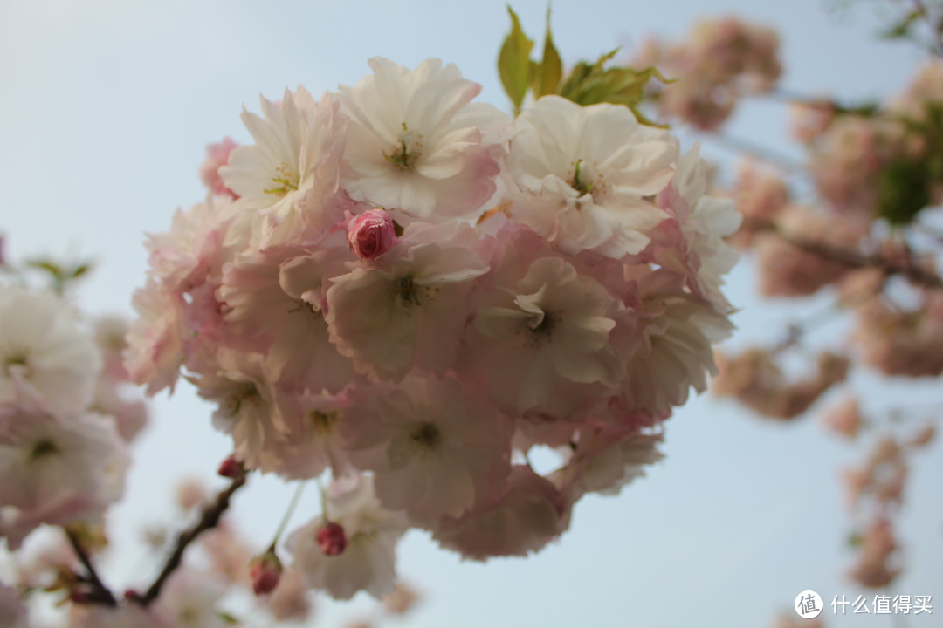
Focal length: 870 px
How far is the pink flower bud located at <214, 167> from the spot at <357, 401>?
Answer: 8.5 cm.
Can you see whether the tree branch located at <190, 537> or the dense flower bunch located at <437, 308> is farther from the camera?
Answer: The tree branch.
depth of the young green leaf located at <515, 62>
Answer: 23.9 cm.
